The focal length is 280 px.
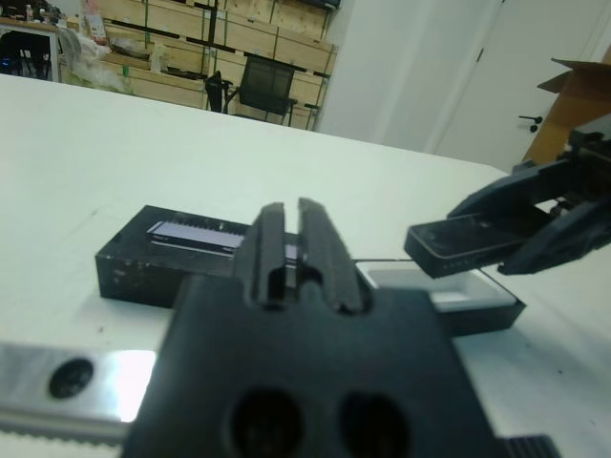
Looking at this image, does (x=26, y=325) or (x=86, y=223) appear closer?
(x=26, y=325)

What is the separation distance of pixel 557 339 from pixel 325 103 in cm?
252.7

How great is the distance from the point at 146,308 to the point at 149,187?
14.0 centimetres

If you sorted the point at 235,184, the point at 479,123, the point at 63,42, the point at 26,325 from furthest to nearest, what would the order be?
the point at 479,123 → the point at 63,42 → the point at 235,184 → the point at 26,325

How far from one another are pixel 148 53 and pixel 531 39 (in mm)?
2773

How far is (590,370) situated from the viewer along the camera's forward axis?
0.168 meters

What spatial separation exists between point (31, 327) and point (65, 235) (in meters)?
0.070

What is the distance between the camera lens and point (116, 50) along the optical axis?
6.659 ft

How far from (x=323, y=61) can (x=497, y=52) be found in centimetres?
137.0

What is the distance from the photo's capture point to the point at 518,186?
16.8 centimetres

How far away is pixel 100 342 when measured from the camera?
0.114 meters

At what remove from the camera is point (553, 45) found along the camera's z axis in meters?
1.788

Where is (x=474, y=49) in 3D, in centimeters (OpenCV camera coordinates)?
(156.0, -152.1, 232.7)

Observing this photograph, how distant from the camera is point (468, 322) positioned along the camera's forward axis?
6.43 inches

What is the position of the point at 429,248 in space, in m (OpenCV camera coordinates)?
(0.074, 0.009, 0.148)

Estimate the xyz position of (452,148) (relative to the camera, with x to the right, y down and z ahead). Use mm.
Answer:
(1448, -729, 2494)

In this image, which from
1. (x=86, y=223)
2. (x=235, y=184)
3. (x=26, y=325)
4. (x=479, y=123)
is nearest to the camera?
(x=26, y=325)

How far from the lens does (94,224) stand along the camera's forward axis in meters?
0.179

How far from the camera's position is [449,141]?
252.7cm

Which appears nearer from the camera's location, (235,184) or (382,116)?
(235,184)

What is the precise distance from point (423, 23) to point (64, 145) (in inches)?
110.46

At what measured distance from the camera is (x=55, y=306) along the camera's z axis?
0.402 ft

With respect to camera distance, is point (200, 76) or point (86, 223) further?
point (200, 76)
